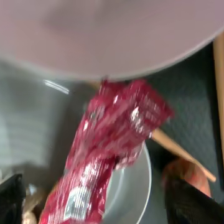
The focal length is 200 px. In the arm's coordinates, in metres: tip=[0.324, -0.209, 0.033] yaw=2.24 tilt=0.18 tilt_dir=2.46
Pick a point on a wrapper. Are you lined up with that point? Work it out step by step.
Wrapper: at (111, 149)
Going straight down, the gripper lands at: (93, 183)
Error right in the image: about 0.007 m
Error up in the image: about 0.020 m
Image right, in the arm's axes = (cos(yaw), sin(yaw)) = (cos(2.24), sin(2.24)) = (-0.620, 0.784)
Image up, in the arm's axes = (-sin(yaw), cos(yaw)) = (-0.784, -0.620)
Move = error right * image right + error up * image up = 0.007 * (-0.620, 0.784) + 0.020 * (-0.784, -0.620) = (-0.020, -0.007) m
Target = tip + move = (0.324, -0.209) + (-0.020, -0.007) = (0.304, -0.216) m
Length of the move = sqrt((-0.020)^2 + (-0.007)^2) = 0.021 m
Lined up (within 0.02 m)? 0.021 >= 0.02, so no
